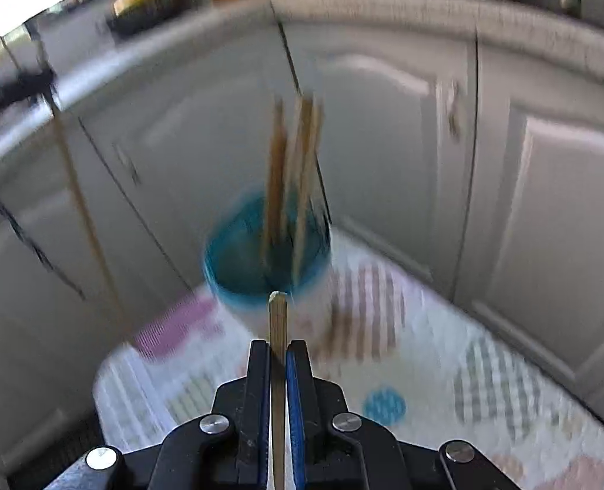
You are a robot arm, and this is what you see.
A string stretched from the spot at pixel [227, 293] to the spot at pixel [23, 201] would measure 50.3 cm.
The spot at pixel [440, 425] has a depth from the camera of 29.6 cm.
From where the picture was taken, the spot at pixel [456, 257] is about 76.2 cm away.
